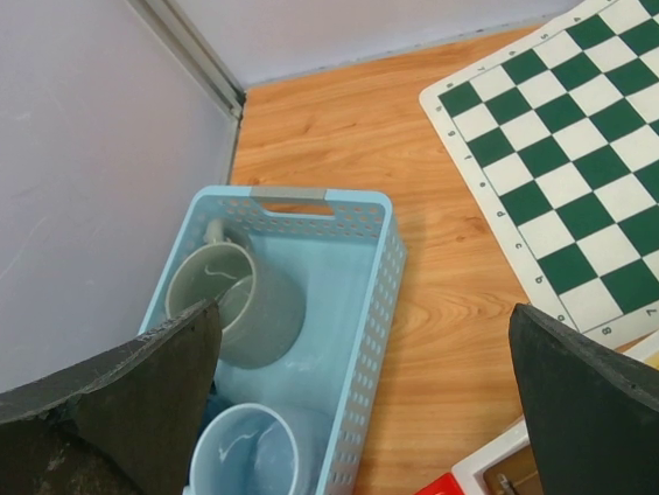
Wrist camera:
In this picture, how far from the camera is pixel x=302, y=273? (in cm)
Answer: About 51.1 centimetres.
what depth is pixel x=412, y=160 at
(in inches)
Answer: About 20.7 inches.
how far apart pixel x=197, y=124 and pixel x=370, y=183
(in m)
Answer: About 0.251 metres.
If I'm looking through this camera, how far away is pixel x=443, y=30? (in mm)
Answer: About 581 millimetres.
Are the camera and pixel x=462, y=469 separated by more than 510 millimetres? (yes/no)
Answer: No.
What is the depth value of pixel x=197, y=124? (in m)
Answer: About 0.646 metres.
